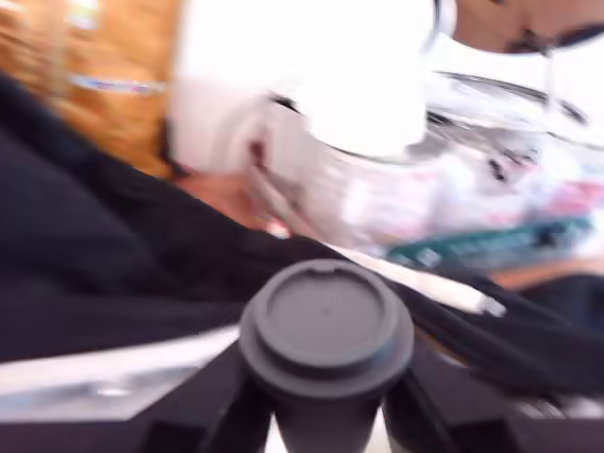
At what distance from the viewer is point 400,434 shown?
0.10 meters

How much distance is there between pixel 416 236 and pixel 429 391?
35.8 centimetres

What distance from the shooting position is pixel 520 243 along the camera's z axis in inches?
19.31

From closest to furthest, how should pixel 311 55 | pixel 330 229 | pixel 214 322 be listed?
pixel 214 322 → pixel 330 229 → pixel 311 55

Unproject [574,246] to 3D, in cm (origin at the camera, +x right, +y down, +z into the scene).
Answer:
(29.5, 2.1, 51.9)

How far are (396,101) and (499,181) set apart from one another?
14.1 cm

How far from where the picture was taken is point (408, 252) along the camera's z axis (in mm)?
436

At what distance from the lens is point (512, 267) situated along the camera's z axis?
1.642 ft

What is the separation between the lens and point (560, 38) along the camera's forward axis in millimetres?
472

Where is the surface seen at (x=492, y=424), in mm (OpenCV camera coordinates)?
(24, 25, 61)

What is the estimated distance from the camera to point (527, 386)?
0.30 metres

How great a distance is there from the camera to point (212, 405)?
0.279 feet

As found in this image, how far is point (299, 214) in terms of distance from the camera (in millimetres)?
445

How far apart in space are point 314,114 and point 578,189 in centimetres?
28.8

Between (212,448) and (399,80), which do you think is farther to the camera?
(399,80)

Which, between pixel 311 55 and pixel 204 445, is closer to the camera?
pixel 204 445

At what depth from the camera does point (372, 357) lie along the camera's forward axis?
7.8 centimetres

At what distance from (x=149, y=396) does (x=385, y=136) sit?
0.812ft

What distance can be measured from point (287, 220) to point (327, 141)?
0.10 m

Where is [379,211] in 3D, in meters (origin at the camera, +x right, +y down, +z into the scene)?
(0.065, -0.013, 0.403)

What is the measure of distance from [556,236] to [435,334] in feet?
0.87

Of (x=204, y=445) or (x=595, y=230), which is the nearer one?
(x=204, y=445)

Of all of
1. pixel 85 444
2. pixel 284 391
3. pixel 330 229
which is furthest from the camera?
pixel 330 229
